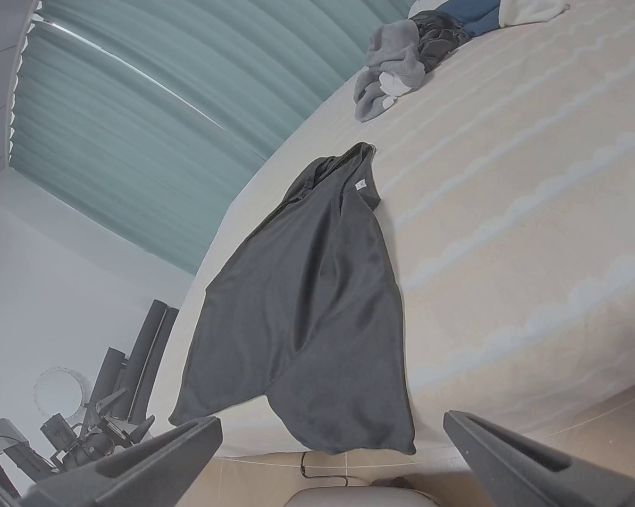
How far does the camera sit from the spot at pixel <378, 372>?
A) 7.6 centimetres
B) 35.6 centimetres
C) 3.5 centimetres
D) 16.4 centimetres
D) 16.4 centimetres
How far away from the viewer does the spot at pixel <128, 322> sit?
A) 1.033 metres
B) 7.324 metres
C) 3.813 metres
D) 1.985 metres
D) 1.985 metres
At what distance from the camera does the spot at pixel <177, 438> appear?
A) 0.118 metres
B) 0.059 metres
B) 0.059 metres
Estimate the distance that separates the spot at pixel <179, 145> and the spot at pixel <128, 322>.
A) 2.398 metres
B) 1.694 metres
B) 1.694 metres
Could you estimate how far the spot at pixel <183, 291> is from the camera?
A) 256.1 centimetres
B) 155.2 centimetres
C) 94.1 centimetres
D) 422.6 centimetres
A) 256.1 centimetres
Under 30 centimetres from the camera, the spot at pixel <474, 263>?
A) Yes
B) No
A) Yes
